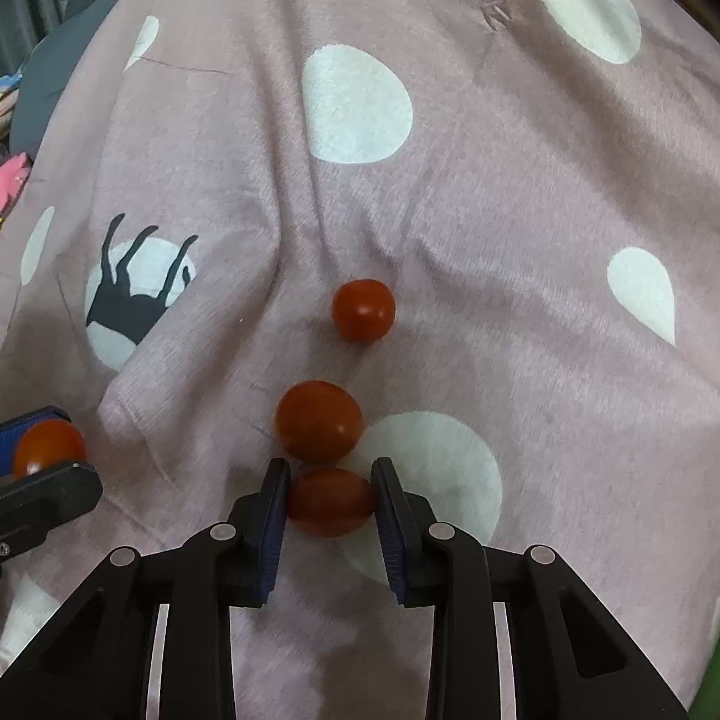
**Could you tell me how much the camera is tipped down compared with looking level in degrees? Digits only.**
58

